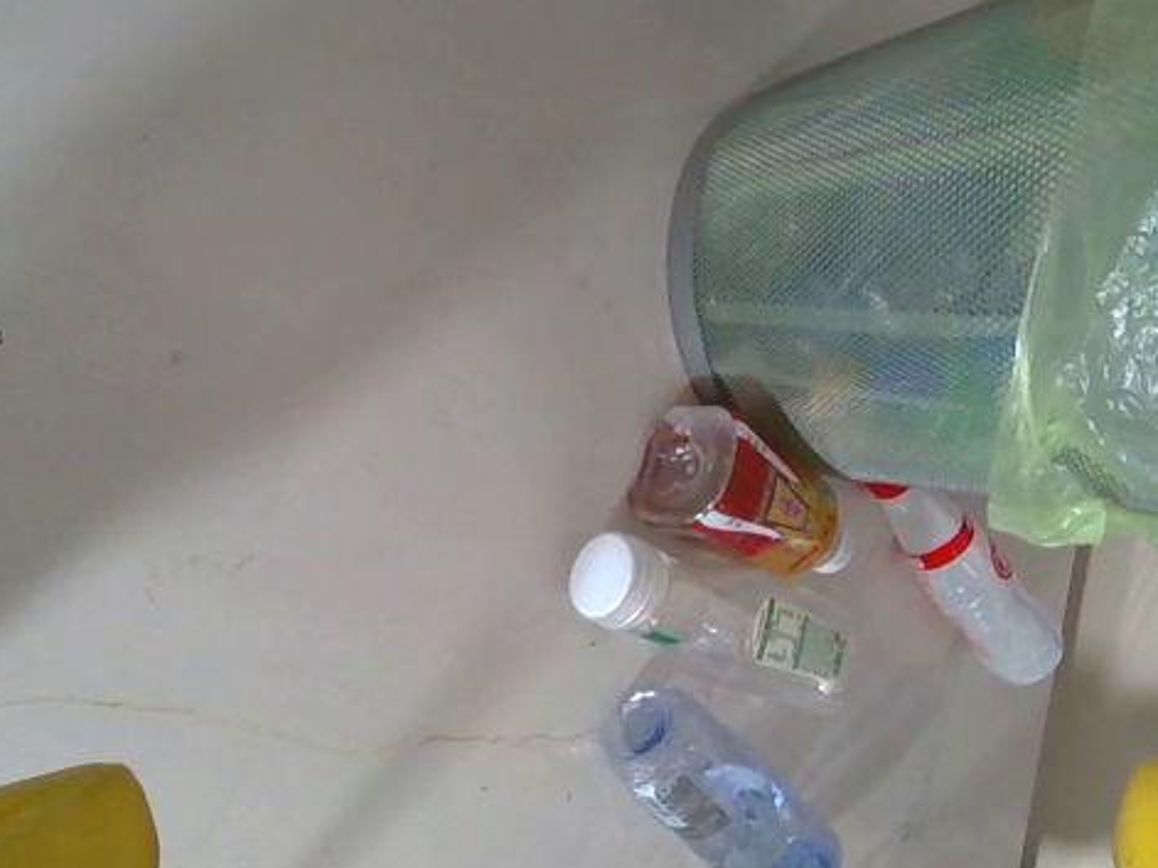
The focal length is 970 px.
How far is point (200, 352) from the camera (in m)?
0.32
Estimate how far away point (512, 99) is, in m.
0.41
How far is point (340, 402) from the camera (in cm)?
35.8
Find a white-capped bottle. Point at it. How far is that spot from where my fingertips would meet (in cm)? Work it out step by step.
Where the fingertips would meet: pixel (632, 810), depth ≈ 9.4 cm
White-capped bottle: pixel (726, 611), depth ≈ 43.7 cm
Ahead = object depth - fingertip depth = 43.7 - 9.4 = 34.3 cm
Right of the fingertips ≈ 4.8 cm
Down from the fingertips ≈ 3.7 cm
Straight-line distance = √(ahead² + right² + down²) = √(34.3² + 4.8² + 3.7²) = 34.8 cm
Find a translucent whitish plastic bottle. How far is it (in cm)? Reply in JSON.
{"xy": [699, 778], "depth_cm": 43.4}
